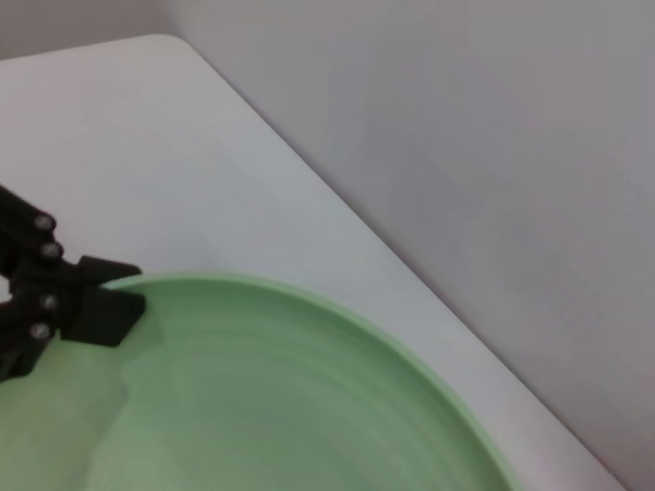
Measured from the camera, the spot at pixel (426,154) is 42.3 centimetres away.
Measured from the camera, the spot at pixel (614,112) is 30.8 centimetres away.
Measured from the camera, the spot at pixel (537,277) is 39.0 centimetres away.
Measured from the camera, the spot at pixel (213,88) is 58.8 centimetres away.
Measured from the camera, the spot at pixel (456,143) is 39.9 centimetres away.
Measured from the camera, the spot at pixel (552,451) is 41.4 centimetres away.
